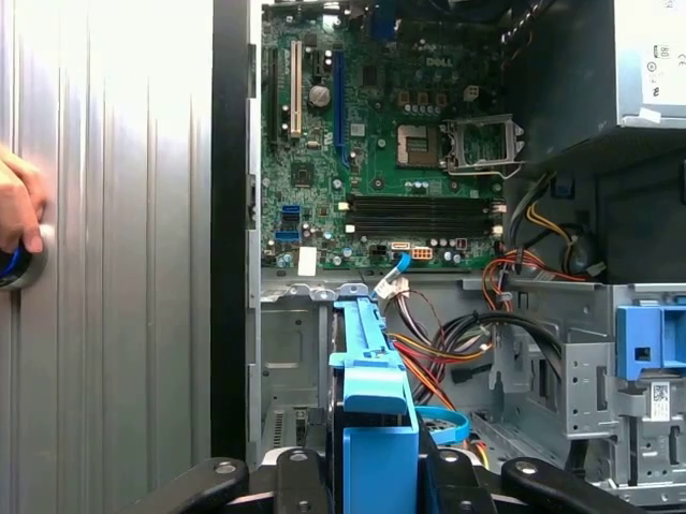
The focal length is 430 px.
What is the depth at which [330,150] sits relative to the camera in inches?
15.75

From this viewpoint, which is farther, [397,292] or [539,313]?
[397,292]

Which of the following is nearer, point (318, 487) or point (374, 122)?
point (318, 487)

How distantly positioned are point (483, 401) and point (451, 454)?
0.340m

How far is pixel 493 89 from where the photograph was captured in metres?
0.417

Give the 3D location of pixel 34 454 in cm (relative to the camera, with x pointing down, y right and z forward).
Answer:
(18.1, -28.2, 38.2)

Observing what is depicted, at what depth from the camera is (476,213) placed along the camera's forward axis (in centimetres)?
40.8

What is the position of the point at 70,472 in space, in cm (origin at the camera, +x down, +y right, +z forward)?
(19.9, -25.2, 38.5)

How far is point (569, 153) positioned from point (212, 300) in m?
0.301

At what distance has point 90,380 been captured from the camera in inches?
15.34

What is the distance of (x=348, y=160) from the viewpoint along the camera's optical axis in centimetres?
39.7

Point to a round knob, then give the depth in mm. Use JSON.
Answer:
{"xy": [15, 266], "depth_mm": 361}

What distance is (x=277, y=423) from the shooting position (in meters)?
0.358

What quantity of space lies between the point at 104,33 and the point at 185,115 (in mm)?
106

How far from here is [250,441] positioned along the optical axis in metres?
0.238

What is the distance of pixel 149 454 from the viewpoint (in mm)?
393

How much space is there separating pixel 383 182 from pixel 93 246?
278 millimetres

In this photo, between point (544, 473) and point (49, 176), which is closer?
point (544, 473)
